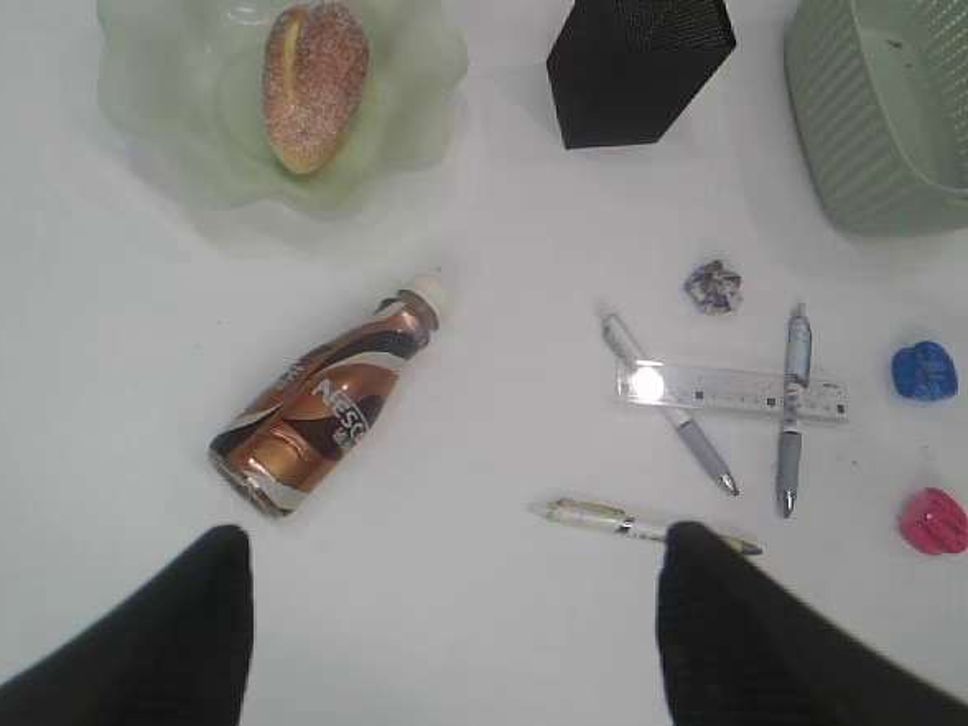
> Figure out whether the bread @ column 315, row 73 lies left or right of the hand. Reply in plain English.
Hmm, left.
> Estimate how far from the lens the bread @ column 315, row 73 is. Answer in cm. Reply in plain English.
Estimated at 47.6 centimetres.
